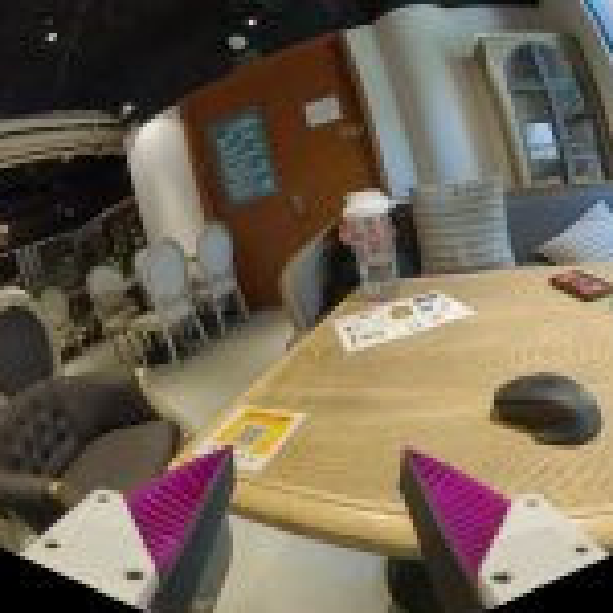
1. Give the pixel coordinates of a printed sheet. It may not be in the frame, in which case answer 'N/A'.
(398,320)
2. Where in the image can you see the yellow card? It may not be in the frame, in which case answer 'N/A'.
(255,435)
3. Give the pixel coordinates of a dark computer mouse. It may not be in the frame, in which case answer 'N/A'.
(549,406)
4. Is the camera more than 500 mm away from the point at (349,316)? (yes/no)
yes
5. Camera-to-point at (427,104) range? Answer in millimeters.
roughly 2280 mm
